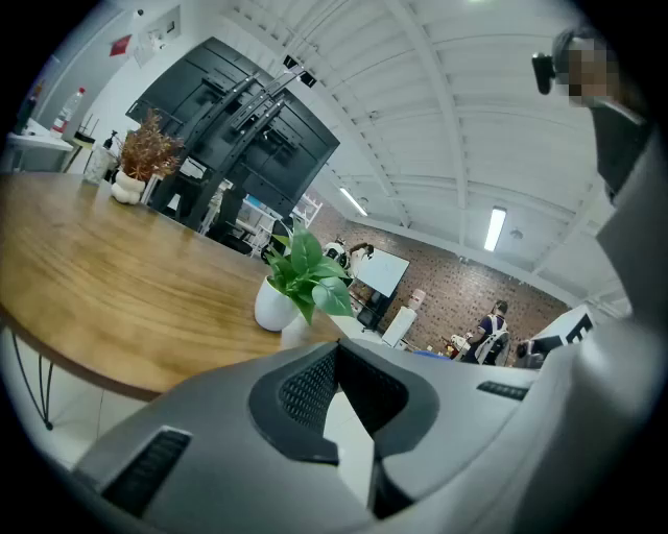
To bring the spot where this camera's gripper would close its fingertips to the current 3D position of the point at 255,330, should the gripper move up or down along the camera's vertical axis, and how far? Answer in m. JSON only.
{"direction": "down", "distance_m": 0.064}

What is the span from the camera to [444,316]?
273.1 cm

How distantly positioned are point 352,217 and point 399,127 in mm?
3122

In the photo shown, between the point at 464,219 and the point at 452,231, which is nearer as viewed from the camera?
the point at 464,219

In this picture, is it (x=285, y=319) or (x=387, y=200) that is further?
(x=387, y=200)

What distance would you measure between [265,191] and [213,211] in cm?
158.5

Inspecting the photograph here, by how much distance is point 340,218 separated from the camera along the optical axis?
15.686ft

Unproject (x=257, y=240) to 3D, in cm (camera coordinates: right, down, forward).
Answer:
(-153.7, -49.3, 290.1)

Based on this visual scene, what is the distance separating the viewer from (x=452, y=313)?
105.20 inches

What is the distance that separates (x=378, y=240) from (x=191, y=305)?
4.283 metres

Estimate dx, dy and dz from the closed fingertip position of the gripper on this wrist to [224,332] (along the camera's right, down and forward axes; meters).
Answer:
(-0.178, 0.050, 0.093)

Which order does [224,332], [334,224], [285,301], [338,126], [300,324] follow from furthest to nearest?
[334,224] > [338,126] > [300,324] > [285,301] > [224,332]

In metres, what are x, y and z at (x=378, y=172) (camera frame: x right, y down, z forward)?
(0.805, -1.740, 2.647)

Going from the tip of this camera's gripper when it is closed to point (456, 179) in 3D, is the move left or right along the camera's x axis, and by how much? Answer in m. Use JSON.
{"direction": "right", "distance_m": 1.654}

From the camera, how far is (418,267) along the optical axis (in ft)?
11.092

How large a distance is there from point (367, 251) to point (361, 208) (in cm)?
192.5

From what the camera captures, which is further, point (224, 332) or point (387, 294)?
point (387, 294)

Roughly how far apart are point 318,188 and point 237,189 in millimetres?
2567

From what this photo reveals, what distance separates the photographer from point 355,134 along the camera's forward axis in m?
2.060

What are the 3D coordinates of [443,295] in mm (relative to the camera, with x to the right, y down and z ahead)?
(2251, 636, 2893)

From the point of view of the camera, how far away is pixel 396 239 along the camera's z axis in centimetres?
393.8

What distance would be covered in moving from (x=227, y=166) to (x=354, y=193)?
3.908 m

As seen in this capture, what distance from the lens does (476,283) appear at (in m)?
2.620

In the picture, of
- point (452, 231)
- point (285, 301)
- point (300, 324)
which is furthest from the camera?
point (452, 231)

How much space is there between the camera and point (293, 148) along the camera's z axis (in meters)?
0.804

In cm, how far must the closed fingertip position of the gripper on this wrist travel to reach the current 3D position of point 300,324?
29.4

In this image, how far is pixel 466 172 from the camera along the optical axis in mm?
1575
